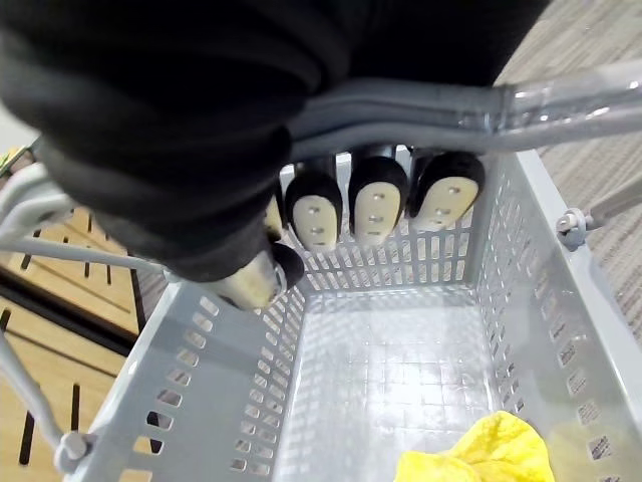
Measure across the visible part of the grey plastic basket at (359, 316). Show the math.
Real span ≈ 26.1 cm
Edge pixels: (151, 316), (622, 316)
Apparent span = 622 − 151 = 471 px
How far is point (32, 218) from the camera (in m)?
0.099
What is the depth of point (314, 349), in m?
0.375
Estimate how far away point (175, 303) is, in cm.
22.5
